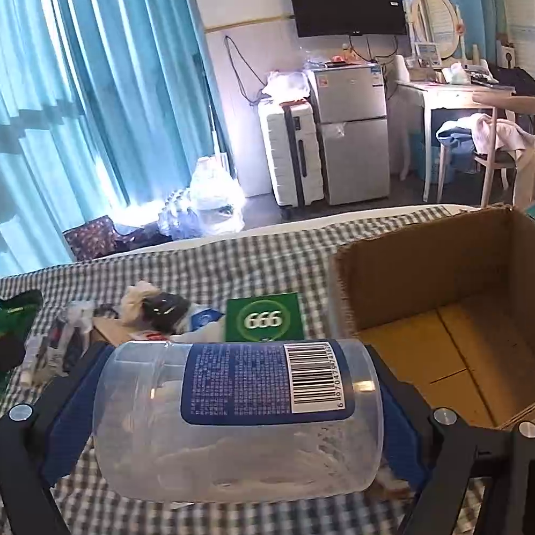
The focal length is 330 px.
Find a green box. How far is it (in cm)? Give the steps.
Pixel: (268, 317)
Endpoints: (226, 320), (301, 316)
Span in pixels = sqrt((301 - 226)^2 + (320 - 316)^2) = 75 px
Real span ≈ 8.8 cm
Distance = focal length * real span / span in pixels = 330 * 8.8 / 75 = 38.7 cm
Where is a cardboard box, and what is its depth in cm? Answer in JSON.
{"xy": [476, 308], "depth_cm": 37.2}
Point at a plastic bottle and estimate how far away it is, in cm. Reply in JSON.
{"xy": [190, 422], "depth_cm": 8.2}
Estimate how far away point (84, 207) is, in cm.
199.7
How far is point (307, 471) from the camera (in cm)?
7.7
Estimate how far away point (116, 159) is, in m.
2.19
